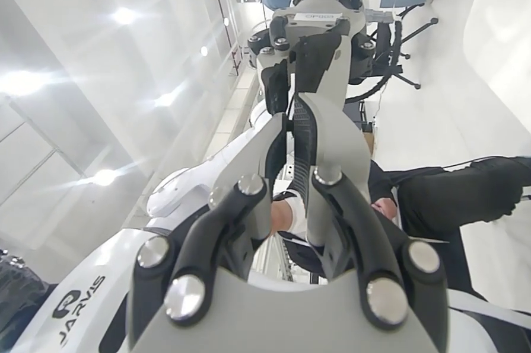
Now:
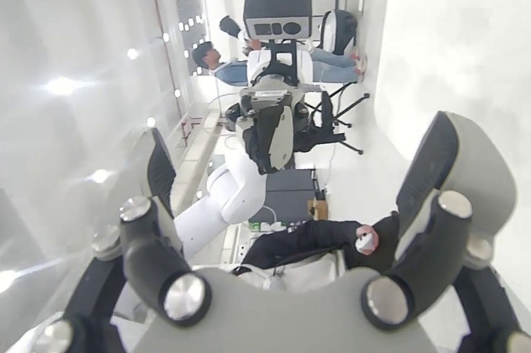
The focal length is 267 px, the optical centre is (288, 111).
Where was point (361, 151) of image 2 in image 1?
[418, 86]
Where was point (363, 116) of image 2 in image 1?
[426, 46]
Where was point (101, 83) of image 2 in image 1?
[156, 12]
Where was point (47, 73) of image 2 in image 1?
[109, 4]
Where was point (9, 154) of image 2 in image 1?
[93, 79]
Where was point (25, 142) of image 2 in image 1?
[103, 69]
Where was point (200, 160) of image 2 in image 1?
[250, 89]
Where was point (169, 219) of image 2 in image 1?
moved
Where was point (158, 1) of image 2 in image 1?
out of view
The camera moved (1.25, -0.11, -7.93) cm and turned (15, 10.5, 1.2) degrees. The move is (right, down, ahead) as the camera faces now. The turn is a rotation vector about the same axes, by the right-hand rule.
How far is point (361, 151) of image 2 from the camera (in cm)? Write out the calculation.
Same point in image 1: (418, 86)
Lens distortion: small
Without the rotation = (418, 86) rotated by (-15, -10.5, -1.2) degrees = (363, 154)
Disparity in y = 154 - 151 = 3 px, too small to triangulate
Estimated depth ≈ 280.9 cm
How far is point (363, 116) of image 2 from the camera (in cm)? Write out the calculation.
Same point in image 1: (426, 46)
Lens distortion: small
Without the rotation = (426, 46) rotated by (-15, -10.5, -1.2) degrees = (365, 117)
Disparity in x = 365 - 363 = 2 px, too small to triangulate
Estimated depth ≈ 278.6 cm
